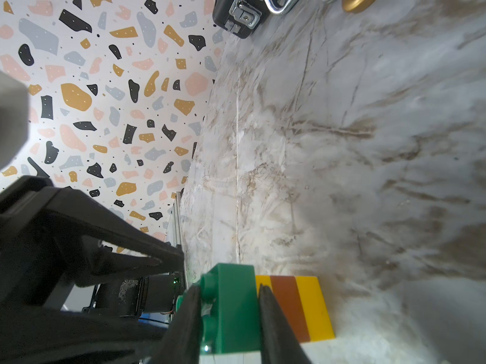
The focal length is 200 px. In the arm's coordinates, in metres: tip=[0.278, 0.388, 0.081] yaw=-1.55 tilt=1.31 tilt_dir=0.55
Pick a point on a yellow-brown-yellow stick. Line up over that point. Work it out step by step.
Yellow-brown-yellow stick: pixel (294, 305)
Spot straight below the gripper: (232, 297)
Gap right in the picture ≈ -0.006 m (as if seen from straight overhead; perspective puts the point's pixel right of the landing spot)
Gap up in the picture ≈ -0.003 m
Picture right, in the arm's axes = (cos(yaw), sin(yaw)) = (cos(-1.55), sin(-1.55)) = (0.021, -1.000)
Picture up, in the arm's axes = (-sin(yaw), cos(yaw)) = (1.000, 0.021)
Move = gap right · picture right + gap up · picture up = -0.006 · (0.021, -1.000) + (-0.003) · (1.000, 0.021) = (-0.003, 0.006) m
Target = tip + move = (0.278, 0.388) + (-0.003, 0.006) = (0.275, 0.394) m
Distance to move = √((-0.003)² + 0.006²) = 0.007 m
Lined up already (within 0.02 m)? 0.007 < 0.02, so yes
